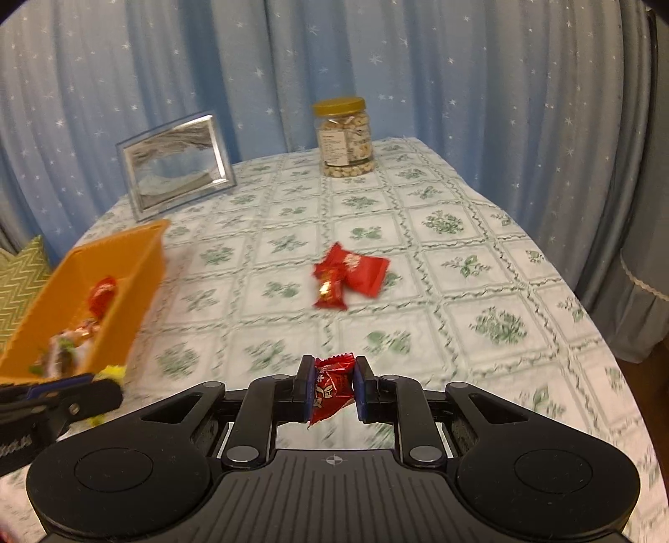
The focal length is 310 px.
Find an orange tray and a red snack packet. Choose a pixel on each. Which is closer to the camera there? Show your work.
Orange tray: pixel (131, 255), depth ~ 37.8 cm
Red snack packet: pixel (333, 394), depth ~ 12.5 cm
Compare the depths: 12.5 < 37.8
Answer: red snack packet
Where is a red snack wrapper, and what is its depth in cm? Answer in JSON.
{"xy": [100, 296], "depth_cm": 32.1}
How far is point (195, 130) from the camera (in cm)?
49.9
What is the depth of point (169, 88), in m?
0.61
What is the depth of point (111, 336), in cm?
23.7
